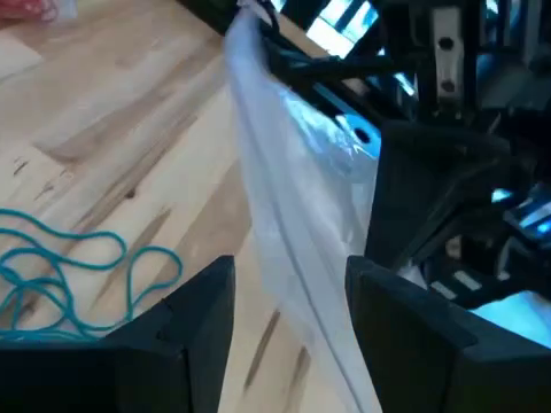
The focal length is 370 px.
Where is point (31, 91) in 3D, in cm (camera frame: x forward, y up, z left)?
(27.2, 8.9, 18.9)

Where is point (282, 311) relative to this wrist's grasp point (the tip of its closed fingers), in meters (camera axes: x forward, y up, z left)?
(0.181, -0.062, -0.004)

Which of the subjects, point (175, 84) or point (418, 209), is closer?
point (418, 209)

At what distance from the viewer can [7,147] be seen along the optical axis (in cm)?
23.7

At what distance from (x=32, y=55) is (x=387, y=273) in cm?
33.3

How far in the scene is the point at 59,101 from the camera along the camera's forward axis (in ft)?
0.922

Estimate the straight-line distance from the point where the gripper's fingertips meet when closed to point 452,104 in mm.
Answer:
123

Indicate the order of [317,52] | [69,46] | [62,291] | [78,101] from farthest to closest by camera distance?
[317,52] → [69,46] → [78,101] → [62,291]

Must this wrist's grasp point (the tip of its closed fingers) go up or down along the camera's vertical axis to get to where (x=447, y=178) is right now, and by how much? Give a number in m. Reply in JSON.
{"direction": "up", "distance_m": 0.033}

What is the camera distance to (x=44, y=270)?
21.0cm

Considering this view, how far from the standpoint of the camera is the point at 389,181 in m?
0.189

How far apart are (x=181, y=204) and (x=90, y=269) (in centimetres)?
9.0

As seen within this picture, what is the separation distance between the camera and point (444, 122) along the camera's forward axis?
0.181 metres

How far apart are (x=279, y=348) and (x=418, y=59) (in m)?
0.206

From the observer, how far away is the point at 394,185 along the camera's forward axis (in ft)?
0.616

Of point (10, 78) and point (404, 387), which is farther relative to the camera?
point (10, 78)

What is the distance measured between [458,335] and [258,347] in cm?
21.8

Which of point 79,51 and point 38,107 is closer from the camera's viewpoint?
point 38,107

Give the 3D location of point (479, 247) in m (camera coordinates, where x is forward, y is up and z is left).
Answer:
(0.249, -0.026, -0.131)

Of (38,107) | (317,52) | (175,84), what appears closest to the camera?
(38,107)

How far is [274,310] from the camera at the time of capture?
0.942ft

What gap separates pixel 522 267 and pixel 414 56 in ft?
1.596

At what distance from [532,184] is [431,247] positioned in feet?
0.223

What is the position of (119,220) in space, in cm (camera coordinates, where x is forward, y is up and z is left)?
(25.5, -1.0, 11.0)

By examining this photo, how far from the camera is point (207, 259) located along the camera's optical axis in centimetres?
27.8

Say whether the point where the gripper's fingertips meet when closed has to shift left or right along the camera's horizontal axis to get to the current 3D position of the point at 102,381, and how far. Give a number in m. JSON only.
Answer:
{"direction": "left", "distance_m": 0.020}

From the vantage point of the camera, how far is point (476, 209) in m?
0.192
